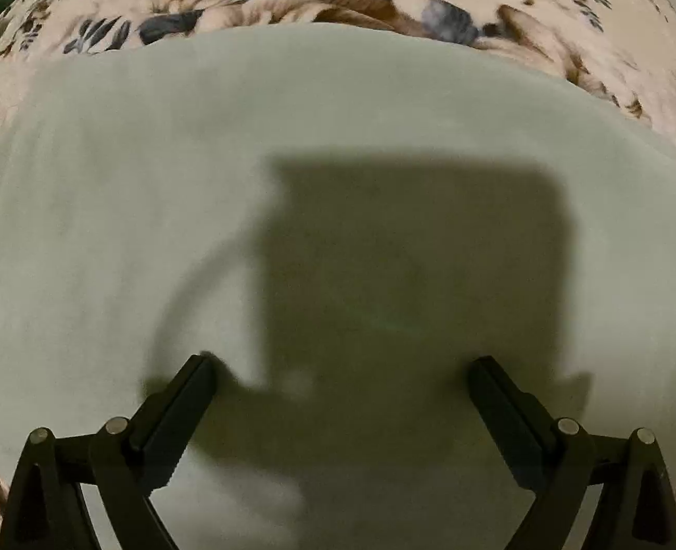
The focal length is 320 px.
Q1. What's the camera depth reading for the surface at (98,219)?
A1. Close to 11.5 cm.

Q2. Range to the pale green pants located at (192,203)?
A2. Around 11.4 cm.

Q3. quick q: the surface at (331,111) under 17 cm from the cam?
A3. yes

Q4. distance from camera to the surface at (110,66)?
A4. The surface at (110,66) sits about 11.3 cm away.

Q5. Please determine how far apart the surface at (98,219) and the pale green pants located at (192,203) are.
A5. I'd say 5.6 cm.

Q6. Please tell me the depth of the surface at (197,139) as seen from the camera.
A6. 11.5 cm, roughly.

